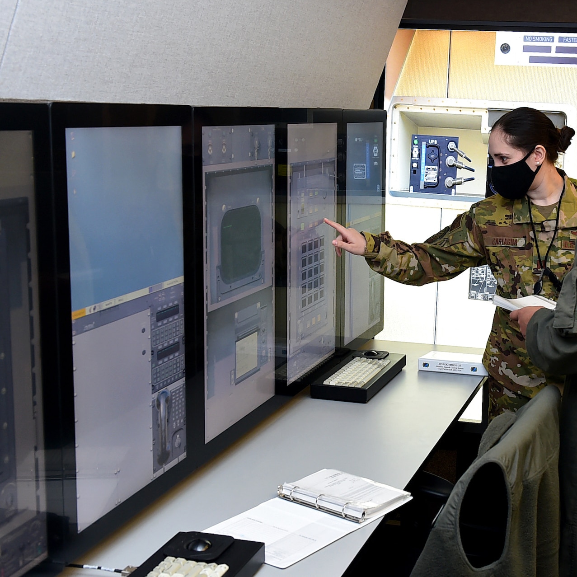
Work out how far the camouflage sleeve near (427, 253) is from the computer keyboard near (358, 376).
1. 0.1 meters 2. 0.2 meters 3. 0.4 meters

3

Say the depth of the black lanyard.
1. 5.4 meters 2. 3.1 meters

2

I want to know how far the flat screen monitor near (124, 296) is from the camera.
1. 1.1 meters 2. 2.3 meters

2

Camera distance of the white notebook near (307, 520)?
1. 4.7 meters 2. 2.4 meters

2

